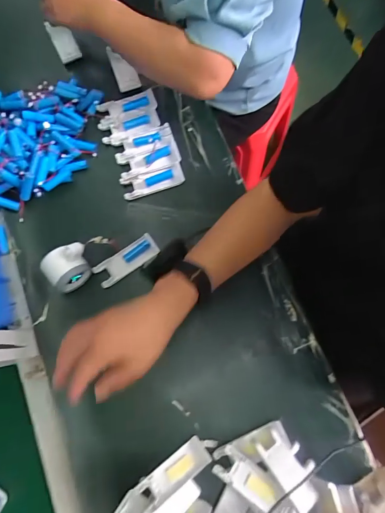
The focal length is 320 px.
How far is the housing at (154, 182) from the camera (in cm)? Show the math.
Edges: (123, 195), (184, 176)
Actual size ≈ 10.9 cm
Apparent size = √((184 − 123)² + (195 − 176)²) = 64 px
Distance = focal length × actual size / apparent size = 320 × 10.9 / 64 = 54.5 cm
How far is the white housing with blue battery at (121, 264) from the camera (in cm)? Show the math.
Edges: (101, 285), (158, 247)
Actual size ≈ 11.2 cm
Apparent size = √((158 − 101)² + (285 − 247)²) = 69 px
Distance = focal length × actual size / apparent size = 320 × 11.2 / 69 = 51.9 cm
